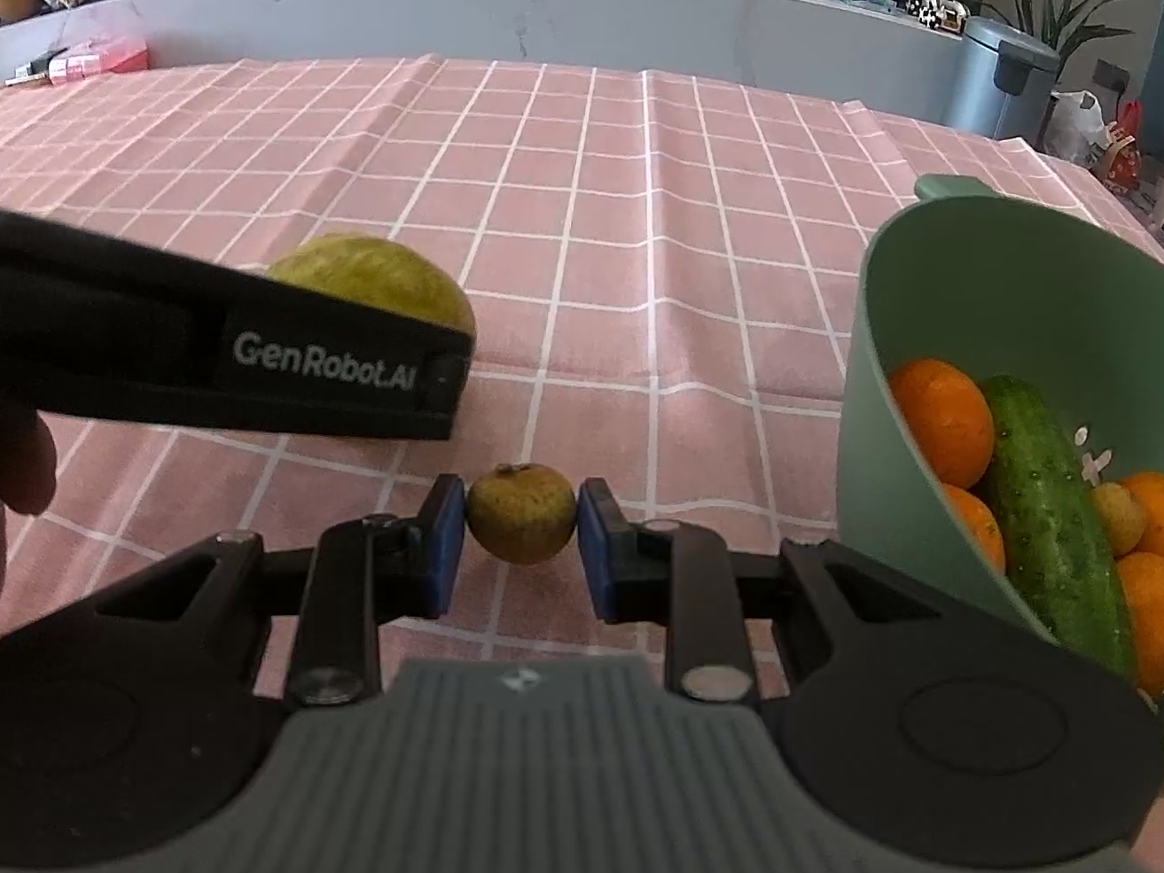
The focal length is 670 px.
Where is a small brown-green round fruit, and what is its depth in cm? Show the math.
Position in the image: (521, 512)
Edges: (521, 463), (521, 565)
Apparent span = 565 - 463 = 102 px
Actual span ≈ 2.3 cm
Depth = focal length * actual span / apparent span = 670 * 2.3 / 102 = 15.1 cm
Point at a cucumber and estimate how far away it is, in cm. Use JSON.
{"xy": [1051, 519], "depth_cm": 13.0}
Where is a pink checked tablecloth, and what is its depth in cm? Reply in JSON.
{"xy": [622, 269], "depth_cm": 27.8}
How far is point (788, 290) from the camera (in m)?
0.270
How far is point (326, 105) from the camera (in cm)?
42.5
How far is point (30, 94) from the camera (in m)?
0.527
